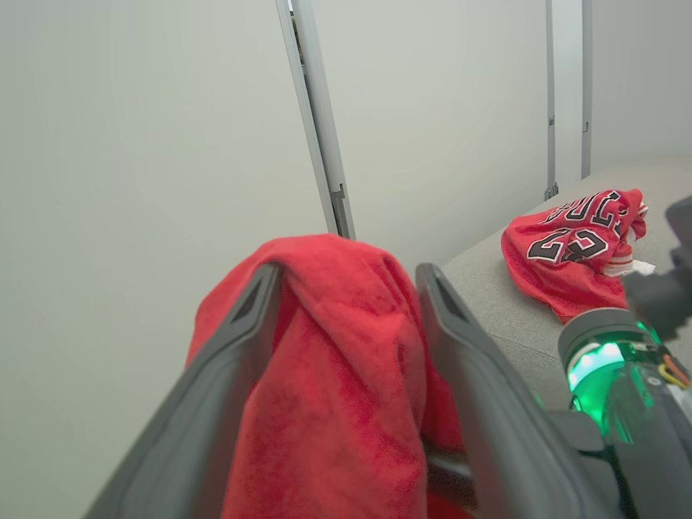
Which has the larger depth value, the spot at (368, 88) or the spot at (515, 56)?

spot at (515, 56)

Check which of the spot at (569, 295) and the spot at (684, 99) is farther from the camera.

spot at (684, 99)

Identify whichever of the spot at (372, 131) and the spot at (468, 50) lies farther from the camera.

spot at (468, 50)

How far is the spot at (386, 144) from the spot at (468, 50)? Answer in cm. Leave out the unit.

42.0

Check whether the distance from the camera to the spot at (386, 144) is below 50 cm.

nope

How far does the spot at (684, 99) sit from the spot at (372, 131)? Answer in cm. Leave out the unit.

99.5

